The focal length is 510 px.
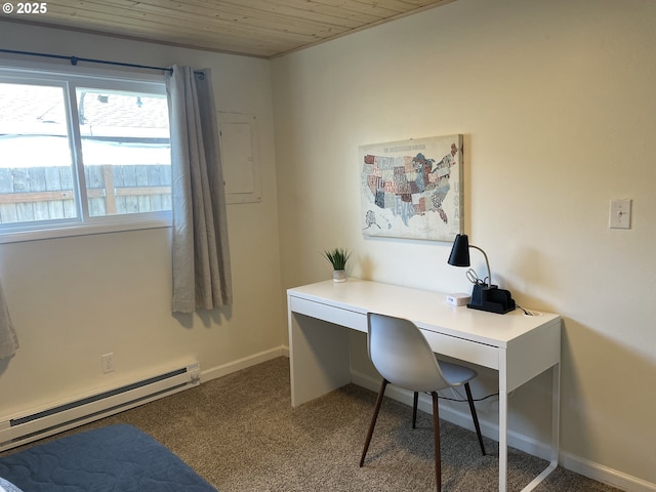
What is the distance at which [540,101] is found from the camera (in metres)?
2.26

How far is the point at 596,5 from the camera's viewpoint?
2.05 m

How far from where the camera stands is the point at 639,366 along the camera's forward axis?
6.90 feet

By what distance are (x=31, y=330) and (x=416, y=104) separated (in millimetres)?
2470

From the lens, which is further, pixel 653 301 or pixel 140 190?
pixel 140 190

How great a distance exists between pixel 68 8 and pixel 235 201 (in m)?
1.52

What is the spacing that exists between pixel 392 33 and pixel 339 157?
0.81 metres

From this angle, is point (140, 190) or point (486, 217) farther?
point (140, 190)

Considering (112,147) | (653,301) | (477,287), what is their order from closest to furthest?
(653,301), (477,287), (112,147)

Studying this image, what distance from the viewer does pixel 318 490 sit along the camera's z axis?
2.28 m

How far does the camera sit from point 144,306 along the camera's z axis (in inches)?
127

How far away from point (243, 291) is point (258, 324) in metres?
0.30

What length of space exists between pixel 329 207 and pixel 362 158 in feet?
1.56

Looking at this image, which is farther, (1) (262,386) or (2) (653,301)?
(1) (262,386)

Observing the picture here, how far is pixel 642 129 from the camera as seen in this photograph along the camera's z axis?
198cm

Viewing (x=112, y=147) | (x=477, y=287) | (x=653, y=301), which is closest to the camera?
(x=653, y=301)

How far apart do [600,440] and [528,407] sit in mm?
334

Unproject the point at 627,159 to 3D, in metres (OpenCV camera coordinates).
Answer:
(1.21, -0.35, 2.04)

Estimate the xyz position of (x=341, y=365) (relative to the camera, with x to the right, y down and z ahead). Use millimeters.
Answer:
(92, 795, 3369)

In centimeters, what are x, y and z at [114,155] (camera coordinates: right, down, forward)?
(-130, -55, 309)

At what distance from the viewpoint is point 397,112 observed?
2879 millimetres

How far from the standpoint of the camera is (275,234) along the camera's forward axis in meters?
3.87

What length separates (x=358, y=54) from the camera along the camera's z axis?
120 inches
